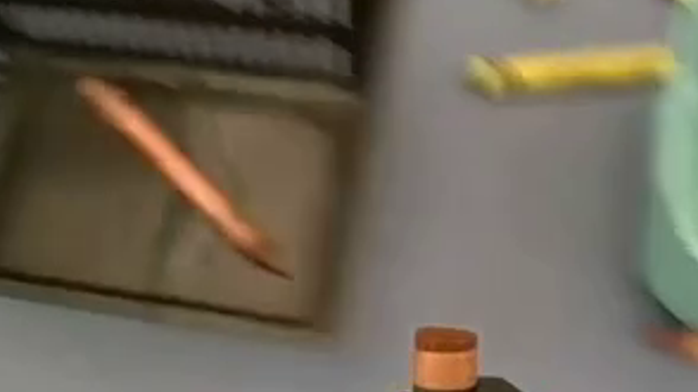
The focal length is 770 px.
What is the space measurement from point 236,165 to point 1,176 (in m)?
0.08

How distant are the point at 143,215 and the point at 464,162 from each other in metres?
0.11

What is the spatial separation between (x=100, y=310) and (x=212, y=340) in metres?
0.04

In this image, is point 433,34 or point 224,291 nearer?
point 224,291

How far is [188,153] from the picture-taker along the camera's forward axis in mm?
262

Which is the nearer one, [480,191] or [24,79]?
[480,191]

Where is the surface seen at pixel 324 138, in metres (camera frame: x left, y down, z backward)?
(0.009, -0.019, -0.262)

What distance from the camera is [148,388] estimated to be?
9.27 inches

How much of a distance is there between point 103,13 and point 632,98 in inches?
6.99

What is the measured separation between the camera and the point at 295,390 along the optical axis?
9.17 inches

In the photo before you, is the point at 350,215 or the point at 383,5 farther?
the point at 350,215

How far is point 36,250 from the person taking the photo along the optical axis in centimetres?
25.2

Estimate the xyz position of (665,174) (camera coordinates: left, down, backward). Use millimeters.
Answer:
(-79, -5, -194)

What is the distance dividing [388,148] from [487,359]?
0.255 ft

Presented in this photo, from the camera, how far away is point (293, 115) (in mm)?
266

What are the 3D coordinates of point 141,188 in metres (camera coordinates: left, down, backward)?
(0.070, -0.002, -0.258)

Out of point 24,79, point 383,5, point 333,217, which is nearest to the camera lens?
point 383,5

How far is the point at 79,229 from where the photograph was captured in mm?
254

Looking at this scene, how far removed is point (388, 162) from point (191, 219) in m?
0.07

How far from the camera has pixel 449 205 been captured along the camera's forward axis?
0.25m

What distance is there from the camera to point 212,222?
249 mm

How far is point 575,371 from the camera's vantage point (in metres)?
0.23

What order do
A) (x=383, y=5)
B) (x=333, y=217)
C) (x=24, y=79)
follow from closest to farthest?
(x=383, y=5) < (x=333, y=217) < (x=24, y=79)
